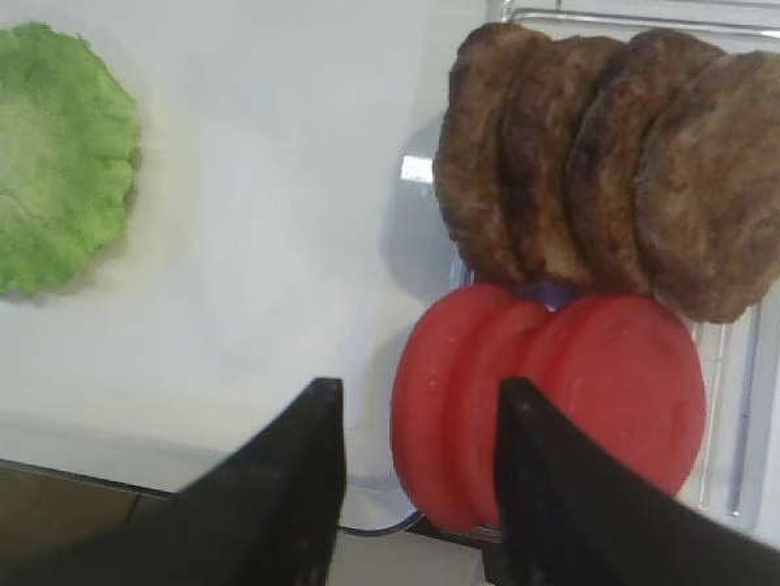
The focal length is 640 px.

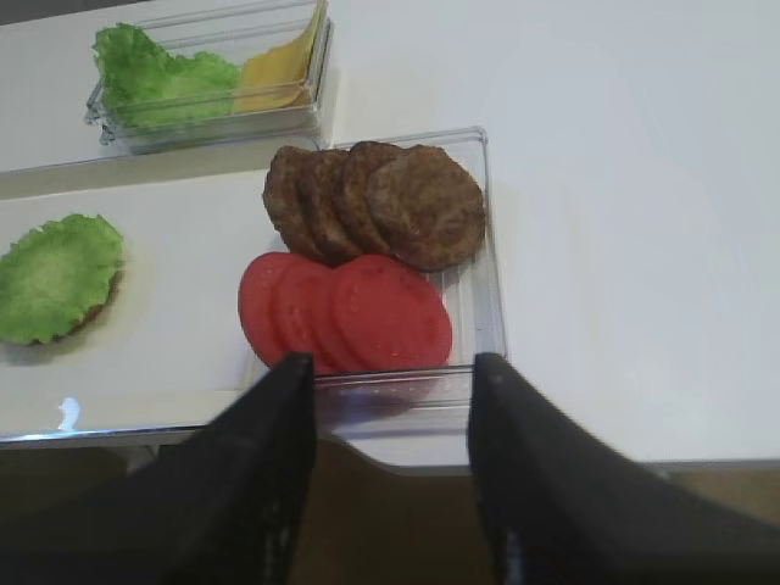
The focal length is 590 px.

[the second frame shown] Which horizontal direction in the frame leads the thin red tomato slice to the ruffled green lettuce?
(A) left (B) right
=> A
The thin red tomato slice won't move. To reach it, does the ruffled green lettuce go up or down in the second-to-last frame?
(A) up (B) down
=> B
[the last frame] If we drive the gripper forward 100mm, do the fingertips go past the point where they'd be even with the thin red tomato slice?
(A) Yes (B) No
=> B
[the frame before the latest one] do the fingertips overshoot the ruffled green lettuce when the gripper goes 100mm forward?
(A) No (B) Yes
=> A
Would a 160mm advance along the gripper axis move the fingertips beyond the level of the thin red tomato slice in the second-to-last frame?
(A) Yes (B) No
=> A
